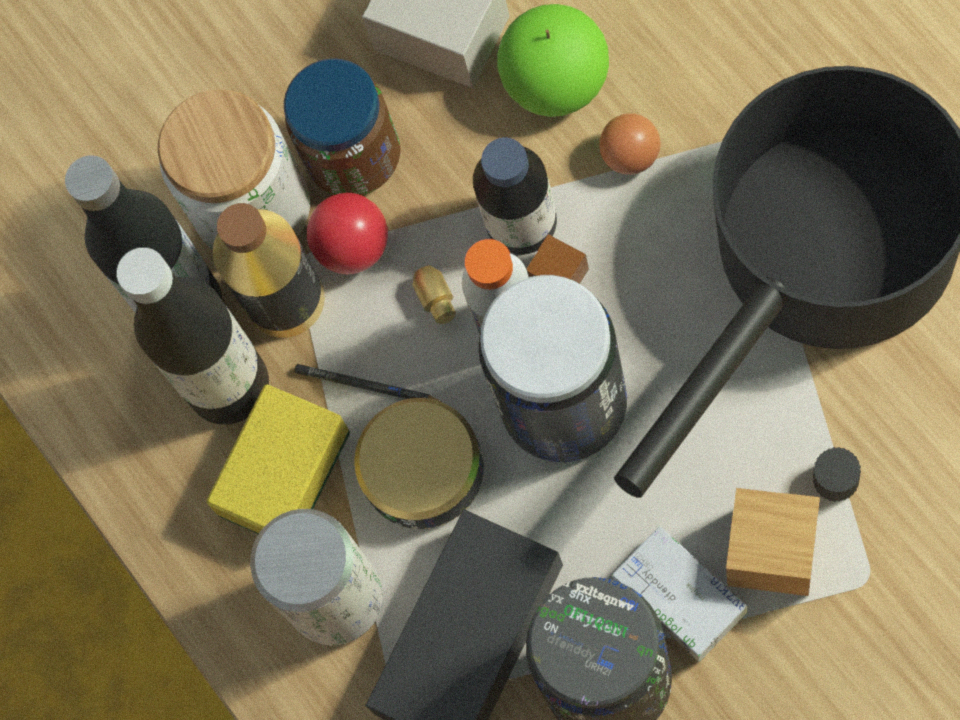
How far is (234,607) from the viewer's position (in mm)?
1517

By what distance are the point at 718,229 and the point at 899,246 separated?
0.14m

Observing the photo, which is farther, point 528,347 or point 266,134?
point 266,134

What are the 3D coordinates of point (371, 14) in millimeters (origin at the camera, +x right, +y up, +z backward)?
(-77, 245, -1580)

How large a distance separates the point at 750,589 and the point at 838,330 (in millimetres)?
182

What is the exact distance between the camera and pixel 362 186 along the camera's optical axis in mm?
1578

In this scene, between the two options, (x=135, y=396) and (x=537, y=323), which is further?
(x=135, y=396)

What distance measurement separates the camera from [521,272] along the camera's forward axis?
1.46m

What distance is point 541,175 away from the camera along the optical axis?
149.4 cm

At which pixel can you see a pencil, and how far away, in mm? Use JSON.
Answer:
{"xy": [360, 383], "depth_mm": 1547}

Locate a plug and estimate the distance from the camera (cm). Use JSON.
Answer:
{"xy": [434, 294], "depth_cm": 154.4}

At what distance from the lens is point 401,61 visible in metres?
1.63

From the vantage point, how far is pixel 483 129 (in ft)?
5.26

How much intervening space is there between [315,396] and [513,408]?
0.20 metres

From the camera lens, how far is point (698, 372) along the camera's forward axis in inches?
55.70

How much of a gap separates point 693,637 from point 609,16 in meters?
0.47

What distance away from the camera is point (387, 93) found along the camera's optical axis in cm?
162.1

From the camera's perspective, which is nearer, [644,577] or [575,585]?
[575,585]

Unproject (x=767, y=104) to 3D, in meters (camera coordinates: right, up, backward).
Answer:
(0.193, 0.172, -1.498)
